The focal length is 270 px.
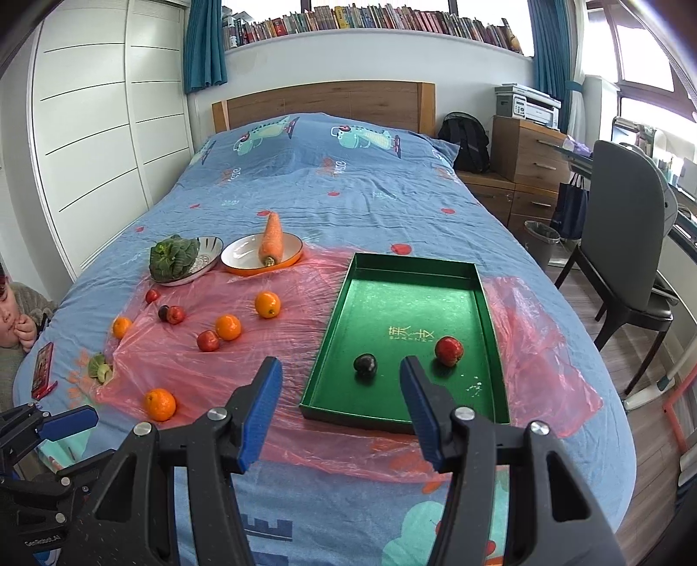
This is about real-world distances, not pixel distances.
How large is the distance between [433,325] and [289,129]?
118.5 cm

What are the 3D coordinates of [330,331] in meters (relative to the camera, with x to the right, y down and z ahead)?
(-0.013, 0.050, 0.345)

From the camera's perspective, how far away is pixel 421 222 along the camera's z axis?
2.096 ft

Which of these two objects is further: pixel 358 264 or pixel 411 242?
pixel 411 242

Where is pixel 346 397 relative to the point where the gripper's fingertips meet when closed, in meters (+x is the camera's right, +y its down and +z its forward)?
(0.006, 0.082, 0.157)

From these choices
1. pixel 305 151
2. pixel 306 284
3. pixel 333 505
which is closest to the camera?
pixel 333 505

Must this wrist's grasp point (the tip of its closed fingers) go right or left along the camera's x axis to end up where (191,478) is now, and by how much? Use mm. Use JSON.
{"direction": "left", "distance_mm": 38}

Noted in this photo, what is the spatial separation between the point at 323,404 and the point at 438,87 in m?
1.91

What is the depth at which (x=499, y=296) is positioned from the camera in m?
0.38

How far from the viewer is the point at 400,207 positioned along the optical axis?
0.73 m

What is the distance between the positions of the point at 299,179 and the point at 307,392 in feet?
3.02

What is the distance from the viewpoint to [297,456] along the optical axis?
22.6 cm

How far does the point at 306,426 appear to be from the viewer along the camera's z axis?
256mm

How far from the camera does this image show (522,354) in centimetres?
27.9

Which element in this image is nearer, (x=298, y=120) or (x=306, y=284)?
(x=306, y=284)

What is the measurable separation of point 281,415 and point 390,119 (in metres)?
1.77

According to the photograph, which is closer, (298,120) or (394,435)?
(394,435)

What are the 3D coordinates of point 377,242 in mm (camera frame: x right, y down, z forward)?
(81, -107, 564)

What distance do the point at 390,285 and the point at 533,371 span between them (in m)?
0.26

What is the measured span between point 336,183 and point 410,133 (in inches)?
30.33

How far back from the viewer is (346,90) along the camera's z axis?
1.36 m

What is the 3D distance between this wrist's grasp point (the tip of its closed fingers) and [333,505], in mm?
171

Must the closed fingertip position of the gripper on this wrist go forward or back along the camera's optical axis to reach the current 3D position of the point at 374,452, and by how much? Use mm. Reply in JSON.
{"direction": "forward", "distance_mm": 88}

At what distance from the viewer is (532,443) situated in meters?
0.05

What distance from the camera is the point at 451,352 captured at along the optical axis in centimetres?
29.1

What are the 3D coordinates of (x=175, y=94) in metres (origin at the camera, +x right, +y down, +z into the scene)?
(-1.204, -1.449, 1.281)

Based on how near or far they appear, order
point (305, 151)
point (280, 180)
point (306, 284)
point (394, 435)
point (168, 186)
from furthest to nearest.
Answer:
point (168, 186), point (305, 151), point (280, 180), point (306, 284), point (394, 435)
